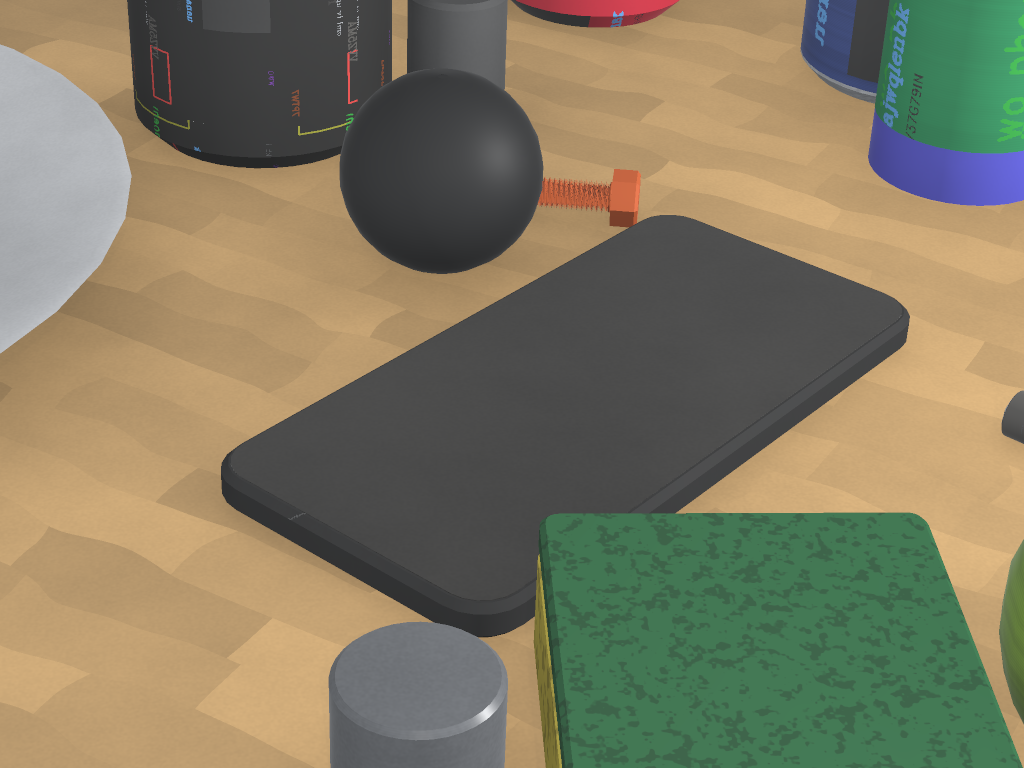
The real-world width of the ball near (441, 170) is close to 47 mm.
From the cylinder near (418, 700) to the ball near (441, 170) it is 165 mm.
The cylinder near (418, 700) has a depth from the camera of 315 mm.
